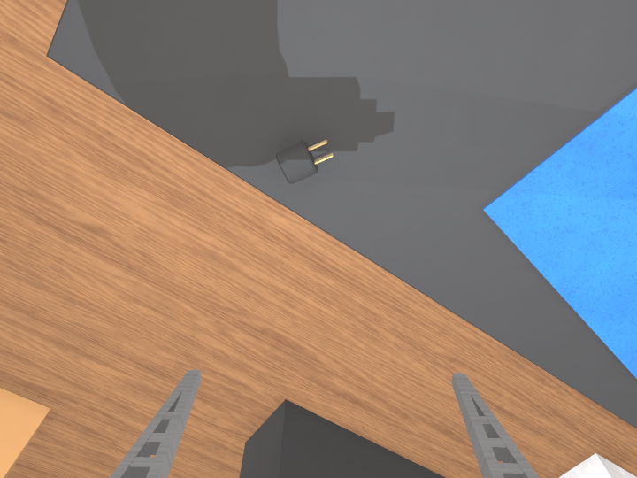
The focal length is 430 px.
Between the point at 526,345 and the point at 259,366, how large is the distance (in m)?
1.007

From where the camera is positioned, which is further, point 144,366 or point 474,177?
point 144,366

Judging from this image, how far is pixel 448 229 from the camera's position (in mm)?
410

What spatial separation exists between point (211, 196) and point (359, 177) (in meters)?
0.764

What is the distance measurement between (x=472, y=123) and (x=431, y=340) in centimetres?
104.0

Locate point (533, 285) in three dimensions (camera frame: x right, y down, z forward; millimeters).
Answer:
(220, 48, 439)

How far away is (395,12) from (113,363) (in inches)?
53.31

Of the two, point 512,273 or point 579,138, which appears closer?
point 579,138

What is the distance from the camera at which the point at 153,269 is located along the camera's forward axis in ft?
3.885

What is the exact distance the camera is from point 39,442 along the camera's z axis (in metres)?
1.511

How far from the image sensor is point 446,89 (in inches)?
13.84

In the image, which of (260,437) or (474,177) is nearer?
(474,177)

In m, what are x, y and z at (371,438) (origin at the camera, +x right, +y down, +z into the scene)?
(0.184, 0.698, 1.502)

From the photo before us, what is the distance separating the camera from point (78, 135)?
1.014 metres

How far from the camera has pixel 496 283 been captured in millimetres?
438

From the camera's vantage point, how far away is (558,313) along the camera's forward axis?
0.456 metres

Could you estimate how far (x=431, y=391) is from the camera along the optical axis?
4.584 feet
